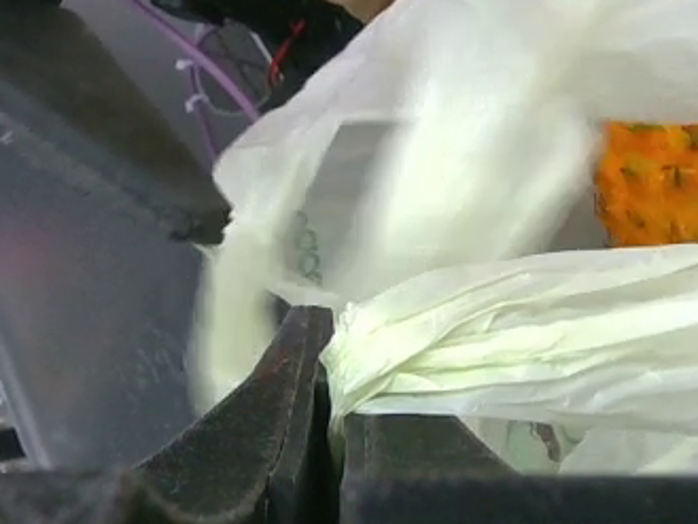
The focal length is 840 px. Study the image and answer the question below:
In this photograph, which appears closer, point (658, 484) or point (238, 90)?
point (658, 484)

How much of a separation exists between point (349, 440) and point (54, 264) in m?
0.718

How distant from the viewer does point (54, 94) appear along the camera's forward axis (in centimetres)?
14.5

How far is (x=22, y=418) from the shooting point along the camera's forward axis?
0.777 meters

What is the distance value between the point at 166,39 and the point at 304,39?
0.502ft

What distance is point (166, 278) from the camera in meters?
0.667

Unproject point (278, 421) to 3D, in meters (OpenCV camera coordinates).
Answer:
(-0.008, 0.017, 0.092)

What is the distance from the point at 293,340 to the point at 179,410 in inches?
21.86

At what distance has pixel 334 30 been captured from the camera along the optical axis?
0.562m

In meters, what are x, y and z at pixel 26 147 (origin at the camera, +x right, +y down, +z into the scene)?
(-0.053, -0.019, 0.139)

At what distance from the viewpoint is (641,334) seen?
0.103m

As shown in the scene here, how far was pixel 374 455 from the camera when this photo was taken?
0.081 meters

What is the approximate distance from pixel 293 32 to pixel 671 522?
574 mm

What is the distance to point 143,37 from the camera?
2.261 feet

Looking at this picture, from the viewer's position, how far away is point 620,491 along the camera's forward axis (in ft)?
0.111

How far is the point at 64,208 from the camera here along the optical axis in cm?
74.8

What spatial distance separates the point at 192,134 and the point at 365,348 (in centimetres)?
55.8

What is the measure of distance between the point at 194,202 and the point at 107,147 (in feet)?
0.057

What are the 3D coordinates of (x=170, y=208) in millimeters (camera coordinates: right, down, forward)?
(-30, -9, 142)
